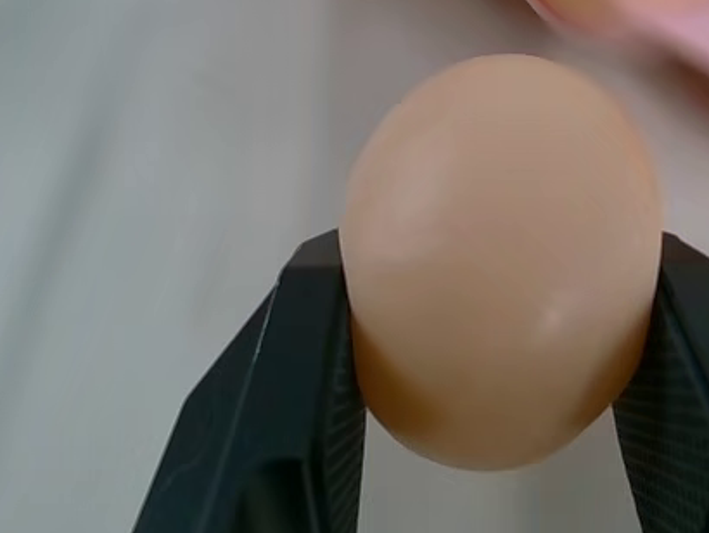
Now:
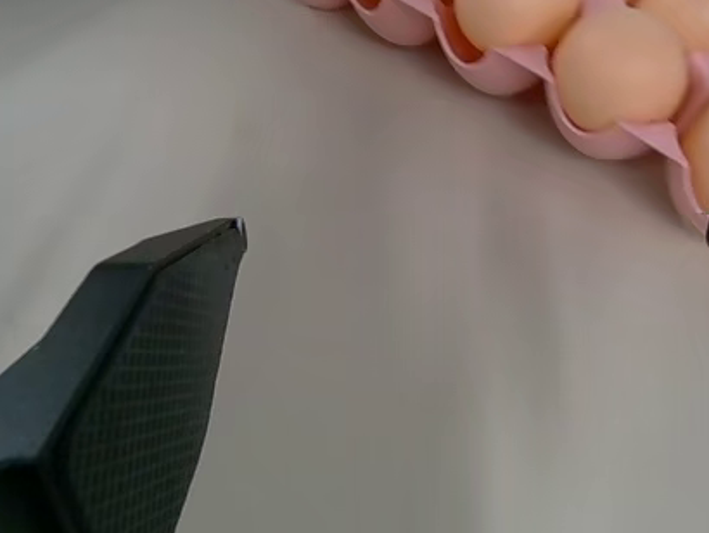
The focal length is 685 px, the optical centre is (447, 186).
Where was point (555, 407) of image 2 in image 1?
out of view
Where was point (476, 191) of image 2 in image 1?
hidden
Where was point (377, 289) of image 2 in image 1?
hidden
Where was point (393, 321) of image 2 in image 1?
hidden
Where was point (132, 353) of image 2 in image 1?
on the gripper
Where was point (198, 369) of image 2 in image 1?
on the gripper
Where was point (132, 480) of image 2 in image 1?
on the gripper
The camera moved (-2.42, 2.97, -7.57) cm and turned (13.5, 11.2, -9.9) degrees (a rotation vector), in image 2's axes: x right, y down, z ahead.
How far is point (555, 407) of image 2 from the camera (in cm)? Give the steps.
Same point in image 1: out of view, so can't triangulate
Depth by eye ≈ 16.1 cm
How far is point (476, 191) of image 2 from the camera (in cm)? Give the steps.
Same point in image 1: hidden, so can't triangulate
Depth by eye ≈ 21.4 cm
